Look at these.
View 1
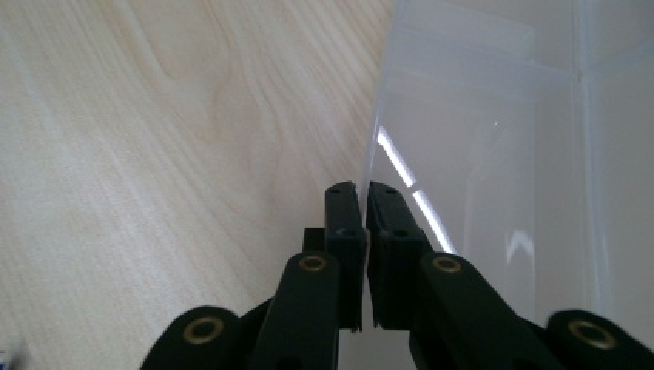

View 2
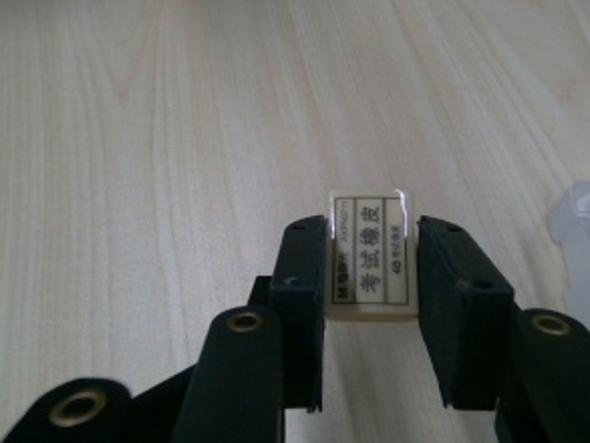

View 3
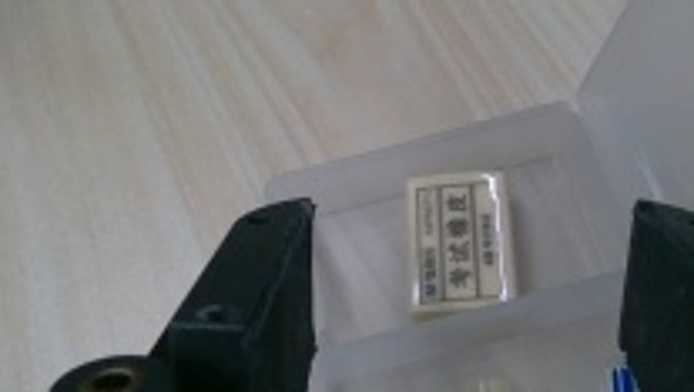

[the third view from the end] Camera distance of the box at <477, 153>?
~11.8 centimetres

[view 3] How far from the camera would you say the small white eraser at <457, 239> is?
~16.1 centimetres

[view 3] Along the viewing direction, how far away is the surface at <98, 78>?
~21.6 centimetres

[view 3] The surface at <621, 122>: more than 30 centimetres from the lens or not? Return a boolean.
False

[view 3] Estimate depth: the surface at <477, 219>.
~16.0 centimetres

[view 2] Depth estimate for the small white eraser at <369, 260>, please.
~9.2 centimetres

